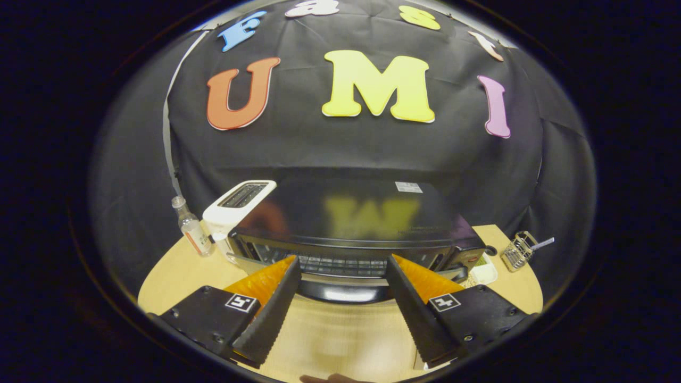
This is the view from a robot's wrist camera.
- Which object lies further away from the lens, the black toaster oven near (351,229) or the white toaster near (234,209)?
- the white toaster
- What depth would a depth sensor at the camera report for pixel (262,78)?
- 38.0cm
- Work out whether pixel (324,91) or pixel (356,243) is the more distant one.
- pixel (324,91)
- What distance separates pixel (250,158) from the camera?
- 49.2cm
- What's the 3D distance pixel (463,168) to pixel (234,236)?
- 65.7cm
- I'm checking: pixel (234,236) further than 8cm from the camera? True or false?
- true
